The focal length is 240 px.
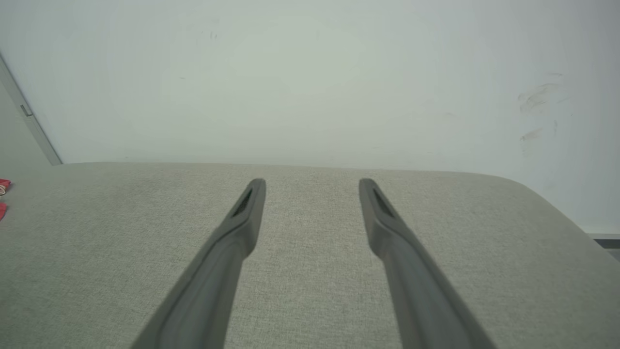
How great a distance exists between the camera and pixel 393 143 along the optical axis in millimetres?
604

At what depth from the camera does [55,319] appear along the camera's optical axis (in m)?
0.212

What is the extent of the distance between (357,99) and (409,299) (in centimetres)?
54.9

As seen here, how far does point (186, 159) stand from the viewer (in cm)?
70.0

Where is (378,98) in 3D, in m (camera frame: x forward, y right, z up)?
(0.556, 0.162, 0.173)

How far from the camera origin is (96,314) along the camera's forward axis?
21.8cm

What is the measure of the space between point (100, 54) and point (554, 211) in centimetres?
101.3

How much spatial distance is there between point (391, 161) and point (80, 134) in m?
0.938

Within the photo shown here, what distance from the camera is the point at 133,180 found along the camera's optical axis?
449 millimetres

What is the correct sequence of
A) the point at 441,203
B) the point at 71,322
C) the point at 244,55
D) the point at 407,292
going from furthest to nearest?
the point at 244,55
the point at 441,203
the point at 71,322
the point at 407,292

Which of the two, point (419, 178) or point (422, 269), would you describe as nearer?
point (422, 269)

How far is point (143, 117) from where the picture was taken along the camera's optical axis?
65.1cm

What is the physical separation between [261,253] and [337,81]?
0.426 metres

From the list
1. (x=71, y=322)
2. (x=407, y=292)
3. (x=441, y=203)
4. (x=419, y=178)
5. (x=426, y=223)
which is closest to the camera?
(x=407, y=292)

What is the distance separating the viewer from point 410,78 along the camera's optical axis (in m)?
0.528

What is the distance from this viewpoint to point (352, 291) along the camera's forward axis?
23.5 cm

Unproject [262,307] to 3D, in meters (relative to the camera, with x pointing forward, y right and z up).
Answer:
(0.222, -0.044, -0.128)

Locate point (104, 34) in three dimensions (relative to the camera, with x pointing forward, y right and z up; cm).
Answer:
(55.6, -50.3, 33.8)

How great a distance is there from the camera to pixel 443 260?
0.872 feet

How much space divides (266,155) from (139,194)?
0.324 metres

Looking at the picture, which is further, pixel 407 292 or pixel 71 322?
pixel 71 322

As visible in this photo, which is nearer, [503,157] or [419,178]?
[419,178]
